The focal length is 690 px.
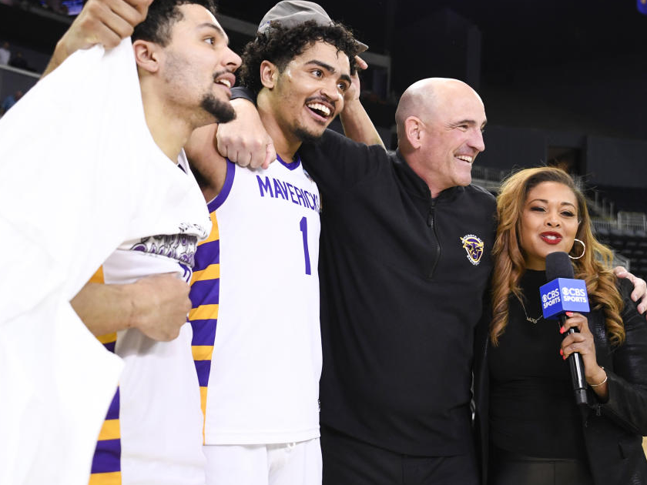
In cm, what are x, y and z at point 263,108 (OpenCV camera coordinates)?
(-19, -42, 216)

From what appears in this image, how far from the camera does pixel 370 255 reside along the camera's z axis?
2.19 meters

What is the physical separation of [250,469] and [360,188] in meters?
0.95

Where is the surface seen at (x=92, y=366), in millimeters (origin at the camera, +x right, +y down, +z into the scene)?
(-353, 189, 1048)

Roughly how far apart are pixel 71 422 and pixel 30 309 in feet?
0.59

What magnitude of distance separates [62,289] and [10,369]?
0.46 feet

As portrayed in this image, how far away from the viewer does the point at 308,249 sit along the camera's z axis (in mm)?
1979

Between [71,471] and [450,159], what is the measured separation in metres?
1.63

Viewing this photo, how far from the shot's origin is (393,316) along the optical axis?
7.04 ft

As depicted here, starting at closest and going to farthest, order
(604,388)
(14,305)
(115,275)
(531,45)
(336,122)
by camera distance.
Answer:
(14,305), (115,275), (604,388), (336,122), (531,45)

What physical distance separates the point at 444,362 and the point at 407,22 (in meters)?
21.7

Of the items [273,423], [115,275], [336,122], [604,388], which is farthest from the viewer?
[336,122]

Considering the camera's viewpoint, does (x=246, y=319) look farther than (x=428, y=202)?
No

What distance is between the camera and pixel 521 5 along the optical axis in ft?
69.9

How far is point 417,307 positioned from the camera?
7.09 feet

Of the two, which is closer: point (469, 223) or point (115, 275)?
point (115, 275)

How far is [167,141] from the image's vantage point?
1.46 m

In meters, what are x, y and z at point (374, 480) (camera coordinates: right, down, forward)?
(0.15, 0.72, 2.09)

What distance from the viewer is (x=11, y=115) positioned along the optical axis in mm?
1124

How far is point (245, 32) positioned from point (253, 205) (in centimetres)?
1741

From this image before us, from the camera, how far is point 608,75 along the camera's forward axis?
2417 cm

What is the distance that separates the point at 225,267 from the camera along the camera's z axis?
1792 millimetres

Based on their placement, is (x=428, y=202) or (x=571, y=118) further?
(x=571, y=118)
